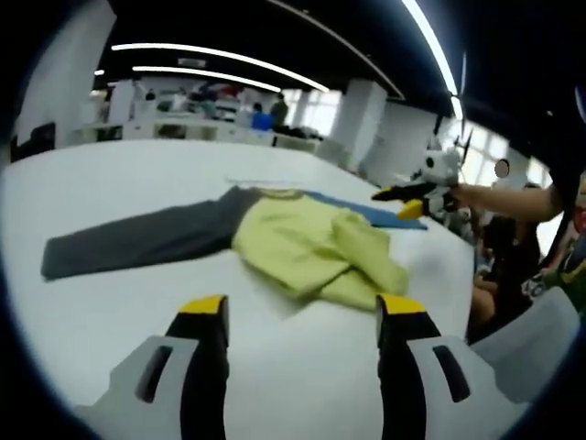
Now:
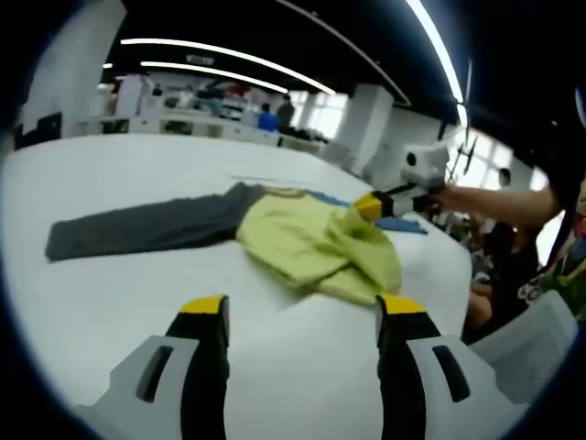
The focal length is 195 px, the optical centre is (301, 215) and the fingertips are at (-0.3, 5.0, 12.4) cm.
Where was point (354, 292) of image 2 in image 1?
[357, 297]
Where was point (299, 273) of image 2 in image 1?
[299, 281]
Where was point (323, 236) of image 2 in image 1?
[323, 238]
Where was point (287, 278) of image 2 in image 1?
[286, 287]
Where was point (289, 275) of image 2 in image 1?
[289, 284]
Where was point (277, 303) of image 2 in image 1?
[277, 314]
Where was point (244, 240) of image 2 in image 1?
[241, 248]
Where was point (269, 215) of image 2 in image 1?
[266, 220]
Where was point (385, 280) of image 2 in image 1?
[388, 283]
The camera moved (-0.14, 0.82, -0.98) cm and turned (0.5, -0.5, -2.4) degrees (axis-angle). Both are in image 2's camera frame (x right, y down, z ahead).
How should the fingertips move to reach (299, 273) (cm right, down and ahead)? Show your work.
In image 1: (299, 281)
Lens distortion: too large to triangulate
Depth by eye ≈ 20.6 cm
Right of the camera ≈ -0.2 cm
Down from the camera ≈ 6.3 cm
From the fingertips = (right, down, depth) - fingertips = (-0.2, 6.3, 20.6) - (-0.3, 5.0, 12.4) = (0.1, 1.3, 8.2) cm
Is that point where the fingertips would close? no
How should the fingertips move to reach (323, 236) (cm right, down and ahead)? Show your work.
In image 1: (323, 238)
Lens distortion: small
With the camera's turn undone = (323, 238) rotated by (-0.5, 0.5, 2.4) degrees = (324, 241)
Parallax in y = 241 - 236 = 5 px, too small to triangulate
Depth by eye ≈ 31.5 cm
Right of the camera ≈ 3.7 cm
Down from the camera ≈ 3.3 cm
From the fingertips = (right, down, depth) - fingertips = (3.7, 3.3, 31.5) - (-0.3, 5.0, 12.4) = (4.0, -1.7, 19.1) cm
Is that point where the fingertips would close? no
